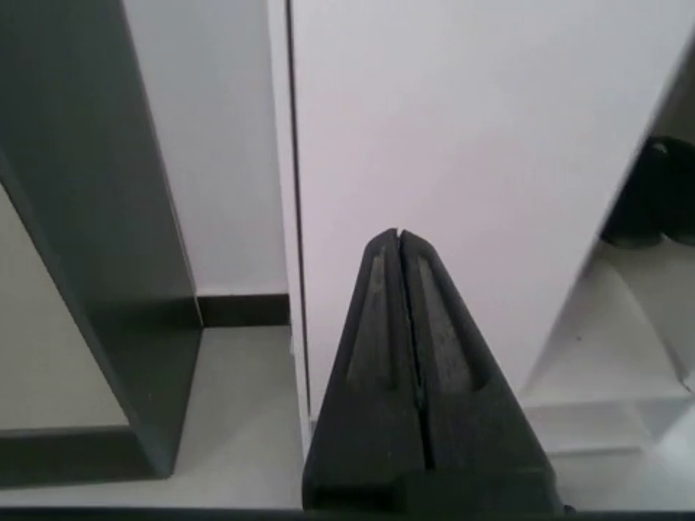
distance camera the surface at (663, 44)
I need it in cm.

28.1 cm

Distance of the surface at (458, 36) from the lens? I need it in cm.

26.9 cm

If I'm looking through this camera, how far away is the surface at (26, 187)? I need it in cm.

31.5 cm

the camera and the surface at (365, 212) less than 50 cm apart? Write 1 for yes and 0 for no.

1

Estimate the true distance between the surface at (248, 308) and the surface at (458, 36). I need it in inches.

22.2 in

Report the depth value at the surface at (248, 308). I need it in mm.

745 mm

